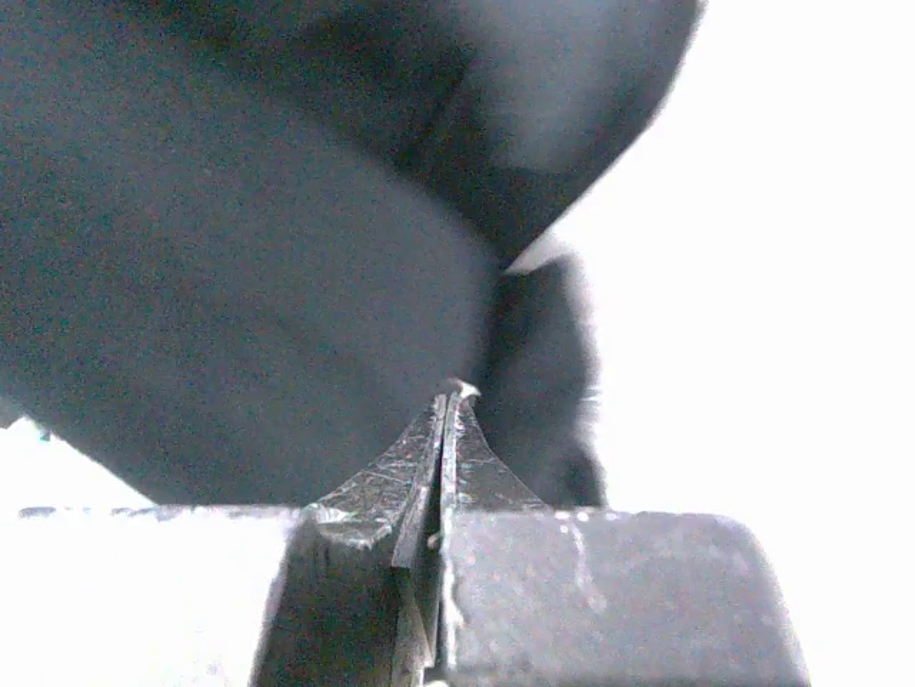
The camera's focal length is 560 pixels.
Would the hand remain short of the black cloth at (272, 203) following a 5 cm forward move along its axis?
Yes.
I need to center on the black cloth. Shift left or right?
Left.
